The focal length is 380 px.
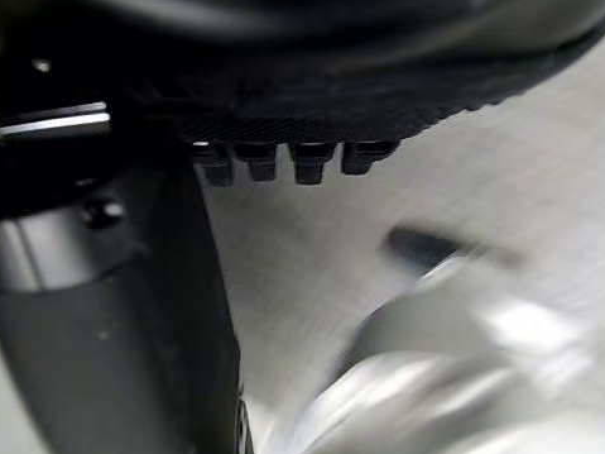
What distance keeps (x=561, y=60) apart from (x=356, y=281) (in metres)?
0.555

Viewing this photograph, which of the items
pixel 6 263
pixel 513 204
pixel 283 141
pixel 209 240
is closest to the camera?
pixel 6 263

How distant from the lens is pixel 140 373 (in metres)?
0.051

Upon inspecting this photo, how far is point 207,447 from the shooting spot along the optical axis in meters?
0.062

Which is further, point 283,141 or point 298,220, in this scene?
point 298,220

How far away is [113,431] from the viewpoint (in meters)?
0.053

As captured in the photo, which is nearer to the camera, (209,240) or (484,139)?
(209,240)

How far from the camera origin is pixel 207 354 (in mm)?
61

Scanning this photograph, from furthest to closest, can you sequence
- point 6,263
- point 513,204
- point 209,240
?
point 513,204
point 209,240
point 6,263

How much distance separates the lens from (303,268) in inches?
24.20

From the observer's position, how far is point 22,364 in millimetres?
47

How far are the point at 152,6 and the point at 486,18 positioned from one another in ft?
0.123

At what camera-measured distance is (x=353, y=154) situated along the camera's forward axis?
13.0cm

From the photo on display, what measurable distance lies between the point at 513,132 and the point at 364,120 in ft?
1.939

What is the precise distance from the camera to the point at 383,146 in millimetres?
119

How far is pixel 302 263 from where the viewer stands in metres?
0.615

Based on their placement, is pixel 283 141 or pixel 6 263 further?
pixel 283 141

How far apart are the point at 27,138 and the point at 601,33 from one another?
0.097m

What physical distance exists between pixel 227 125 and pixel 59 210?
0.117ft

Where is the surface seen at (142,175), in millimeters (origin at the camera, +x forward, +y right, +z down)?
(50, -21, -7)

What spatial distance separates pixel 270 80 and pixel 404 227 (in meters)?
0.566

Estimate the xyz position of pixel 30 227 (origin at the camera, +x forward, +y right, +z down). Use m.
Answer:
(0.042, -0.031, 0.000)

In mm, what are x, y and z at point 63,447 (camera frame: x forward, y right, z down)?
(53, -35, 32)
